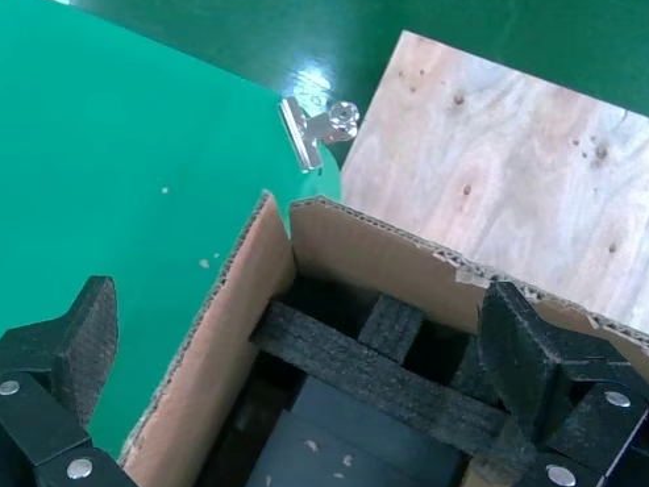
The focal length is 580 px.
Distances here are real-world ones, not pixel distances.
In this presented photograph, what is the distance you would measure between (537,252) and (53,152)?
61.8 centimetres

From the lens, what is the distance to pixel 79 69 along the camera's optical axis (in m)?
0.552

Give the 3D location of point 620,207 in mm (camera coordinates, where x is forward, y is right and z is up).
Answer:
(815, 395, 48)

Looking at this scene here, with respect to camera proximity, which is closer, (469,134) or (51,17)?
(51,17)

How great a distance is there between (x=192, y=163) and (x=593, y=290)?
0.560 m

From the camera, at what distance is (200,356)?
34.6 cm

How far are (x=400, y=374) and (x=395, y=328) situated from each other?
36 mm

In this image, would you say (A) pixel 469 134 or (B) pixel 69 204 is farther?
(A) pixel 469 134

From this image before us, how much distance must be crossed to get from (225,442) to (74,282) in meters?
0.209

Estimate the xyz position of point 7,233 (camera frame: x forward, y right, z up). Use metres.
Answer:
(0.526, -0.307, 0.010)

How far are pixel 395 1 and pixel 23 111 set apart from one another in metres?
0.589

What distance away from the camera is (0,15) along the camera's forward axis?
56.4 cm

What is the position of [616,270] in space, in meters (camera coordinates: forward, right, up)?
(0.799, 0.383, -0.037)

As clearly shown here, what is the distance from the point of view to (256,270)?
399 mm

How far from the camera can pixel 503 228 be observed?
81.0 cm

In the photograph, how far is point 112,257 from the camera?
0.522 m

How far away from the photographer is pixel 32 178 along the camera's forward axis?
0.534m

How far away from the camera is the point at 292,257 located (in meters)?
0.479

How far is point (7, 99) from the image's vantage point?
54.8 centimetres

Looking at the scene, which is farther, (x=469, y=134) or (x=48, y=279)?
(x=469, y=134)

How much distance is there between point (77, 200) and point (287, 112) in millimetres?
218
